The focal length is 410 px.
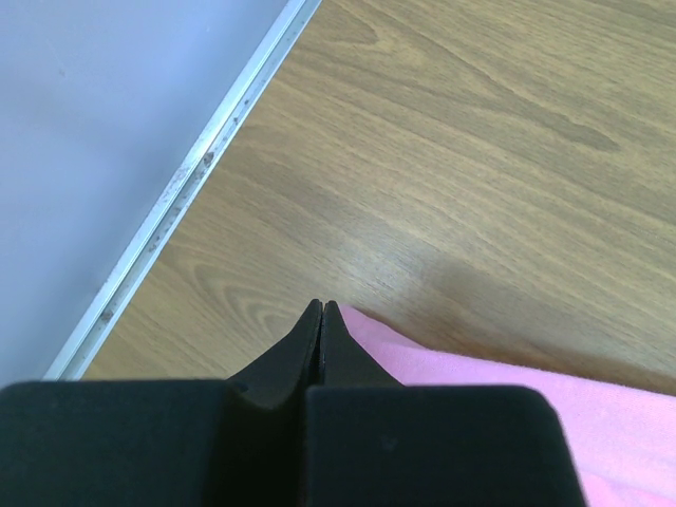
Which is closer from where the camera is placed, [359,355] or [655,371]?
[359,355]

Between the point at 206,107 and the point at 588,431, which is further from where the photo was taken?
the point at 206,107

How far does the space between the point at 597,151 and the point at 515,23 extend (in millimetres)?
79

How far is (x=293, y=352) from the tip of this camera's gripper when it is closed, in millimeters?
54

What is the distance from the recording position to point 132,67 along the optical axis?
21.9 centimetres

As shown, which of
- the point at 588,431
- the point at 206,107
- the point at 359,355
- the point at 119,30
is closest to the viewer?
the point at 359,355

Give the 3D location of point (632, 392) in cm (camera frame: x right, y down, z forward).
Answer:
(12.6, 5.8, 17.7)

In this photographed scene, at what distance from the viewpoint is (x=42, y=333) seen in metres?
0.26

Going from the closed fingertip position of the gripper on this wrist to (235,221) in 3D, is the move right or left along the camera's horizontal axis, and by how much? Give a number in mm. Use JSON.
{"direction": "left", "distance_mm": 53}

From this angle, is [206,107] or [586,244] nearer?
[586,244]

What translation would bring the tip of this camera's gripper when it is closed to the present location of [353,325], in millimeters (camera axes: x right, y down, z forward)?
(13, 15, 62)

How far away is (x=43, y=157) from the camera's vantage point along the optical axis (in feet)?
0.68

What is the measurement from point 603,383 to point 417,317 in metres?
0.09

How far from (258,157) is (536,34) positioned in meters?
0.16

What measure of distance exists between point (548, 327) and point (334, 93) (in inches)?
6.48

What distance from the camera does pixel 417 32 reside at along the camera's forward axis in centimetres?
22.3

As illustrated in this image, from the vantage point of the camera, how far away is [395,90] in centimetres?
22.2

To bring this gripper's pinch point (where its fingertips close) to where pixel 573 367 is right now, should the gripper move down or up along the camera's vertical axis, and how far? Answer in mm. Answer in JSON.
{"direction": "down", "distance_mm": 32}

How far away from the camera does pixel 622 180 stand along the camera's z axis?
0.641 ft

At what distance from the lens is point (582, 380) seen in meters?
0.18

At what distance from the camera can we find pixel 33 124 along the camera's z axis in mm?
194

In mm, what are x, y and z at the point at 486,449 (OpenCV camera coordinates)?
(11, 14, 30)

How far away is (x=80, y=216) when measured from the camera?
0.24 metres

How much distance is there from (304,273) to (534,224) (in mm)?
118

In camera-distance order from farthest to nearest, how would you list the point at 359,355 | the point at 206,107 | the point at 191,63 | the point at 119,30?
the point at 206,107 > the point at 191,63 > the point at 119,30 > the point at 359,355

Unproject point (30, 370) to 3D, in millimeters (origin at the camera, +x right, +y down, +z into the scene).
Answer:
(-207, 74, 272)

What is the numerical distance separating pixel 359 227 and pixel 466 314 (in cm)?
6.9
